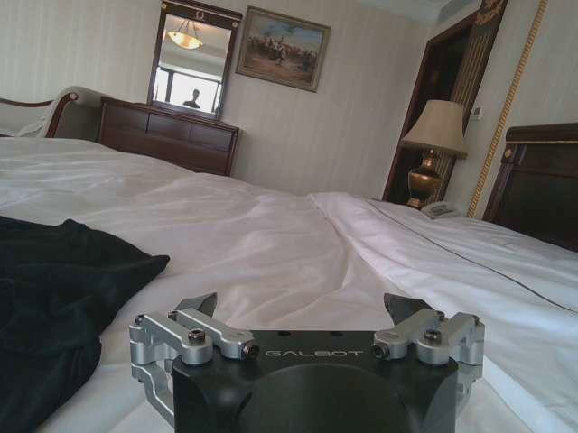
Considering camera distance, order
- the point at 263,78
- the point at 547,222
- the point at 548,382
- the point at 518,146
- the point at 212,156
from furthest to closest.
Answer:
the point at 263,78
the point at 212,156
the point at 518,146
the point at 547,222
the point at 548,382

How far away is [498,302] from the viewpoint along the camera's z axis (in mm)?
489

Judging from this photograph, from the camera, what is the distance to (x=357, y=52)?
340.3 cm

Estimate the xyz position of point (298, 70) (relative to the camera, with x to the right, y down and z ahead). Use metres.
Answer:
(0.130, -1.435, 3.399)

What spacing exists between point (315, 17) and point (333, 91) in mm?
694

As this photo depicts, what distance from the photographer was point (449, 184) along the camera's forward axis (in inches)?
97.72

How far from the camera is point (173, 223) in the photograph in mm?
684

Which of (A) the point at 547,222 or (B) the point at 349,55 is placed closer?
(A) the point at 547,222

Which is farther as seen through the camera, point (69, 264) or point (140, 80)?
point (140, 80)

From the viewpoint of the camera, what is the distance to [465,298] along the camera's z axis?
0.519 meters

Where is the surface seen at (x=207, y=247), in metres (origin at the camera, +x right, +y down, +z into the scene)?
(-0.138, 0.051, 0.629)

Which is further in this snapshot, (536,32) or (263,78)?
(263,78)

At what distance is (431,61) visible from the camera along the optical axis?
331.7cm

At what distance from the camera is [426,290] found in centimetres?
56.5

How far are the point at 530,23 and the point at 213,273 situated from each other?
7.934ft

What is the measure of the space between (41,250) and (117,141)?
286.9 centimetres

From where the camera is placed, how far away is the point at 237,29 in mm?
3262

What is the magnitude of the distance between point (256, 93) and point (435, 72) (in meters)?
1.719

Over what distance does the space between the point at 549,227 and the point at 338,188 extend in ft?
7.392

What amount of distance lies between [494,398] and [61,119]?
3190 mm

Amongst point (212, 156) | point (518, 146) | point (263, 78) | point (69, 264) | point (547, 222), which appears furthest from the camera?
point (263, 78)

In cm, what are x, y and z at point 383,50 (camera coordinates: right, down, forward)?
(95.5, -164.6, 340.9)

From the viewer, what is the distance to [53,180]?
77.8cm
